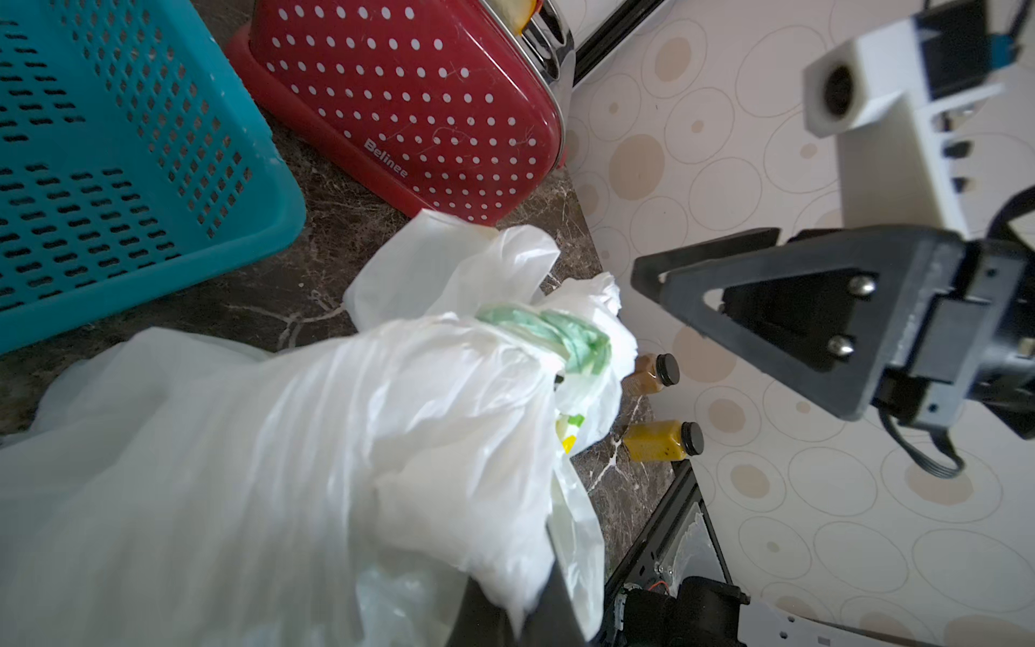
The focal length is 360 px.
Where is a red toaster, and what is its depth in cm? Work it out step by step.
Pixel: (426, 97)
Edges: (271, 112), (565, 112)
Size in pixels = 565 − 271 = 294 px
True size ≈ 25.7 cm
Distance from the camera = focal length × true size ÷ size in pixels = 360 × 25.7 ÷ 294 = 31.5 cm
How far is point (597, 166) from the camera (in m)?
0.716
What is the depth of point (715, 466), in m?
0.673
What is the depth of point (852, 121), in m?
0.152
